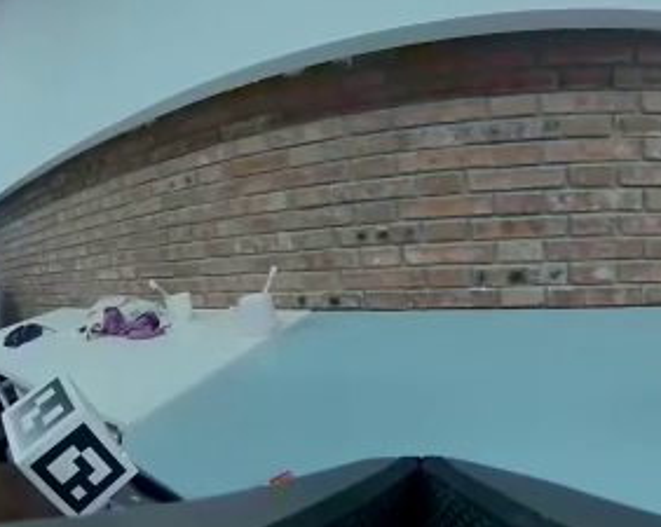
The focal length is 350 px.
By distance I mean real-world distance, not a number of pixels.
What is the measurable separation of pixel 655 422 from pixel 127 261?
1632 millimetres

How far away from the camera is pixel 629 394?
347 mm

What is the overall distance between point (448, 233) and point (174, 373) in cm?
67.6

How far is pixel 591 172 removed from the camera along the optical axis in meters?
0.630

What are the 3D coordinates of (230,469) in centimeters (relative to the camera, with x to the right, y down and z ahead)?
(-12.8, 24.1, 39.2)

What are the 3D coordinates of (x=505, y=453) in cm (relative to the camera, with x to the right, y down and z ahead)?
(18.3, 21.0, 32.3)

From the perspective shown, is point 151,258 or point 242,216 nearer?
point 242,216

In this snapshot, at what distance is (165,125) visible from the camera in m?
1.166

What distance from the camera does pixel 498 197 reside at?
0.738 metres

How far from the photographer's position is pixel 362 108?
2.791ft

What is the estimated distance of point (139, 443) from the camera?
0.471 meters

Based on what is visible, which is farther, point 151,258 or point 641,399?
point 151,258

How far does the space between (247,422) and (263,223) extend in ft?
2.145

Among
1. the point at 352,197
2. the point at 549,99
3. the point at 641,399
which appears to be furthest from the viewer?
the point at 352,197

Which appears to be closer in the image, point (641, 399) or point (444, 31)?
point (641, 399)

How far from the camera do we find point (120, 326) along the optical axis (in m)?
1.044

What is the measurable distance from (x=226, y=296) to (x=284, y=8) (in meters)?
0.833

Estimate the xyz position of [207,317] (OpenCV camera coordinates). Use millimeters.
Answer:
(-386, 163, 1113)

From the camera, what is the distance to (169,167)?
1.185 metres

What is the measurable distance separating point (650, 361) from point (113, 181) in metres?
1.720

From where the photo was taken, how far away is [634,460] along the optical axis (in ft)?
0.803

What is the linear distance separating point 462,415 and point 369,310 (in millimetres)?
539

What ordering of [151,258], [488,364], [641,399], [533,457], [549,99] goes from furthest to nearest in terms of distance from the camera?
[151,258] > [549,99] > [488,364] > [641,399] > [533,457]
